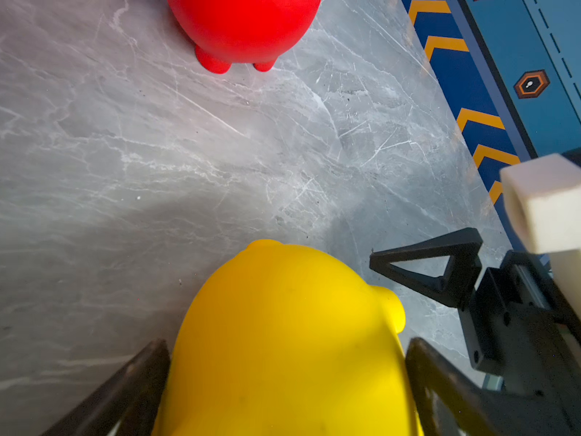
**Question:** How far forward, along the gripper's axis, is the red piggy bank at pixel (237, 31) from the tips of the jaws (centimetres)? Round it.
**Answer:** 12 centimetres

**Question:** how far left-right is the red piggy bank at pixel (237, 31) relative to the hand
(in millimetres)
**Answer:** left: 32 millimetres

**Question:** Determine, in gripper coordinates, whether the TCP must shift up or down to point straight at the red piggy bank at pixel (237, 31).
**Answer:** up

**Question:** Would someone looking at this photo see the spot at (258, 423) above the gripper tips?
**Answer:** no

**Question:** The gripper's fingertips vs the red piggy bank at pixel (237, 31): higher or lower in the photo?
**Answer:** lower

